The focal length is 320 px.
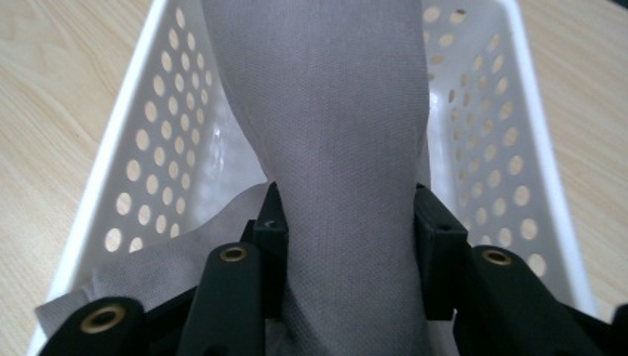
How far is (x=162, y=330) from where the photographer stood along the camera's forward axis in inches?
2.42

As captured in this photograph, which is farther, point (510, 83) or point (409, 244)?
point (510, 83)

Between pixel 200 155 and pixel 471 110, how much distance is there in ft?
0.531

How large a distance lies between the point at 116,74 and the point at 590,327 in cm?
26.5

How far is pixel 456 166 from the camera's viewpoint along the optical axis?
0.659 feet

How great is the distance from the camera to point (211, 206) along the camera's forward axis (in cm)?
18.7

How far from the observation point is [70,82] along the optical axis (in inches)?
8.50

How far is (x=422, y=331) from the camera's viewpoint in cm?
7.6

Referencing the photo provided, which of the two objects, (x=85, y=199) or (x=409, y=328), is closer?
(x=409, y=328)

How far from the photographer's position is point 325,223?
78 mm

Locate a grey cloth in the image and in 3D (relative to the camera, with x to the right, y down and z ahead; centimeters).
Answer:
(326, 111), at (0.3, -1.7, 8.2)

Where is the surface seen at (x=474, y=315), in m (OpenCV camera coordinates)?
(0.031, 0.027, 0.062)

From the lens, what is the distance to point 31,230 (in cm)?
17.7

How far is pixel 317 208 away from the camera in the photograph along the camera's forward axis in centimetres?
7.9

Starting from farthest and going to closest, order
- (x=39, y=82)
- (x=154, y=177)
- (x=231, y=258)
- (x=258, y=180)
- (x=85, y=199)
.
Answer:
(x=39, y=82), (x=258, y=180), (x=154, y=177), (x=85, y=199), (x=231, y=258)

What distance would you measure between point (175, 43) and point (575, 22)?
0.305 metres

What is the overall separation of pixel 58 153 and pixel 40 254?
61 mm

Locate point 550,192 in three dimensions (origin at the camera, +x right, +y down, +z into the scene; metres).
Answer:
(0.088, 0.005, 0.119)
